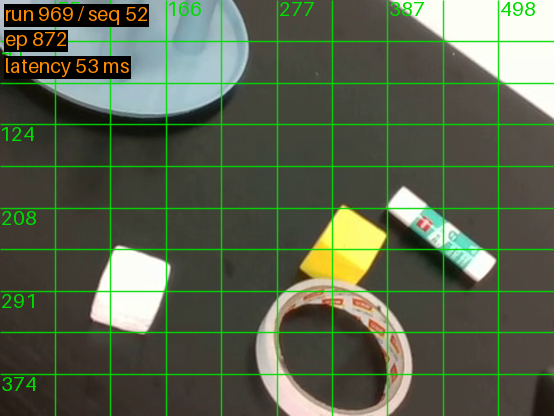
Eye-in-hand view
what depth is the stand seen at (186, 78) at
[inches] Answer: About 22 inches from the camera.
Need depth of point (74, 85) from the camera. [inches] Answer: 21 inches from the camera.
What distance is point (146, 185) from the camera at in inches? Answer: 20 inches or so.
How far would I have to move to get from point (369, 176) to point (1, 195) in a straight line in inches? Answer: Roughly 10 inches in a straight line.
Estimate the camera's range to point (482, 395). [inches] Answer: Roughly 19 inches from the viewpoint.
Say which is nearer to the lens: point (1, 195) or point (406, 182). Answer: Point (1, 195) is in front.
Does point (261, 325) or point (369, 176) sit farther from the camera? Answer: The more distant is point (369, 176).
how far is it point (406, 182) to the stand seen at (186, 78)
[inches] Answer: Looks like 7 inches.
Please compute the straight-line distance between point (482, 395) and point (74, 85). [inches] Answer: approx 13 inches
